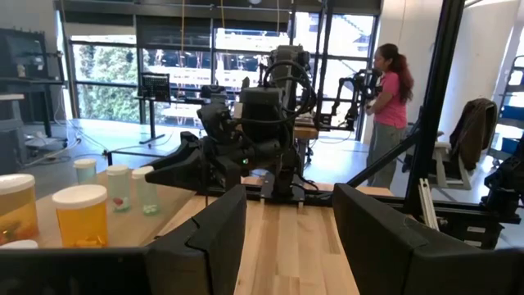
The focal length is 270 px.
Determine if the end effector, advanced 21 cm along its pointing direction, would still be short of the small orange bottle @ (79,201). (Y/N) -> N
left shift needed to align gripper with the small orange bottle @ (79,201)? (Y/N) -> Y
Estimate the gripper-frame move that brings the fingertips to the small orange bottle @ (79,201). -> 18.5 cm to the left; 7.4 cm down; 11.8 cm forward
